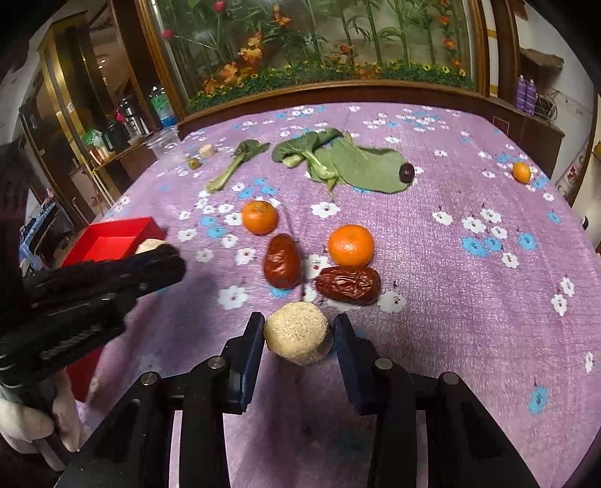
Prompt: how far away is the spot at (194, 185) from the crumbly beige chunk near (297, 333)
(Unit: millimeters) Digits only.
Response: 319

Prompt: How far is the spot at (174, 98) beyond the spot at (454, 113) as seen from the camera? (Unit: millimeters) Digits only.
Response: 651

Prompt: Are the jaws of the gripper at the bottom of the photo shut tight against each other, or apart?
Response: Apart, partly open

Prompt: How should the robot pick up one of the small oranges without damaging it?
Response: Close the jaws gently around its middle and stop as soon as it is held, so the skin doesn't get crushed.

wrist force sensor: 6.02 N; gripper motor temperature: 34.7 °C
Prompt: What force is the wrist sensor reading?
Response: 6.02 N

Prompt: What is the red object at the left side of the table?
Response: A red open box or tray

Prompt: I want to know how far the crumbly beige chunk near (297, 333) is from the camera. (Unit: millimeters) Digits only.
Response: 106

